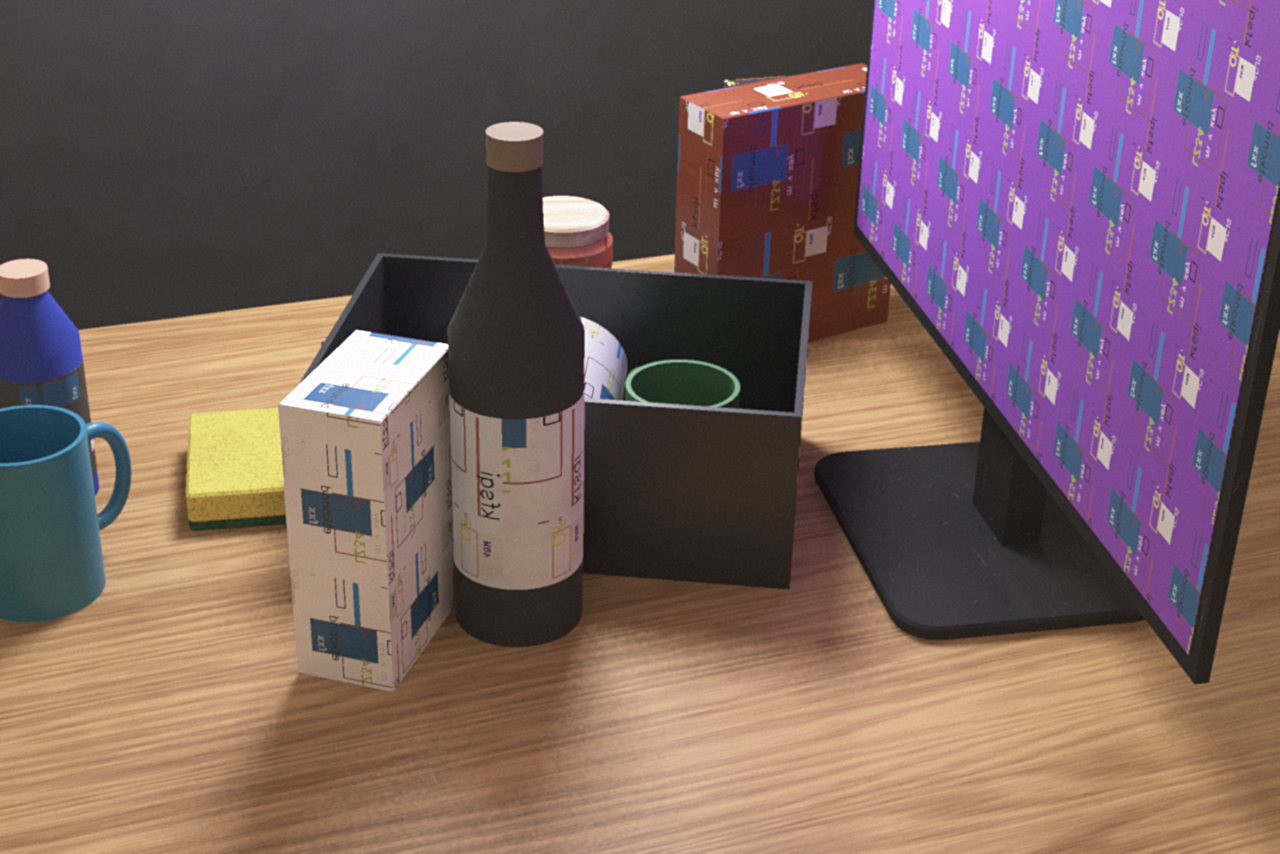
From the viewpoint of this photo, point (866, 267) is 147.4 cm away.
In camera coordinates, the bottle at (517, 417) has a depth of 102.8 cm.
Of point (88, 470) and the box at (780, 192), the shallower in depth is point (88, 470).
Looking through the camera, point (104, 462) is about 128.1 cm away.
The camera's distance to the sponge at (234, 470) comes out to 122.0 cm.
For point (493, 448) versus point (608, 383), closer to the camera is point (493, 448).
